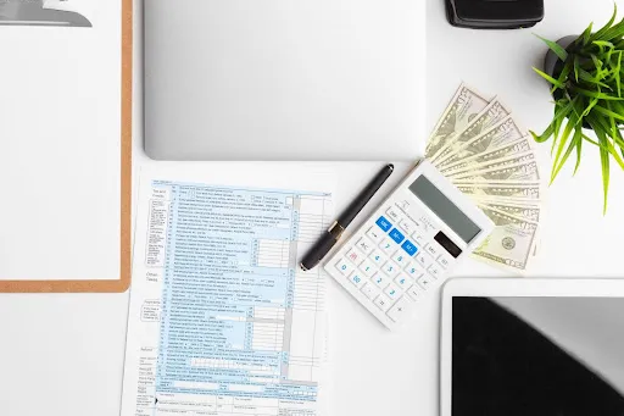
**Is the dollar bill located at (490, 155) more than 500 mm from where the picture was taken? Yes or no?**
yes

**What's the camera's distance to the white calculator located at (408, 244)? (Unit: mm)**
1104

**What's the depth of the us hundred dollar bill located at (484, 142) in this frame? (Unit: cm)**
111.3

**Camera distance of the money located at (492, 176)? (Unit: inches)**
43.9

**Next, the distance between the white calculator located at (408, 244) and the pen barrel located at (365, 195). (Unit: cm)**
6.9

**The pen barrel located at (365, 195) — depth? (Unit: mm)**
1101

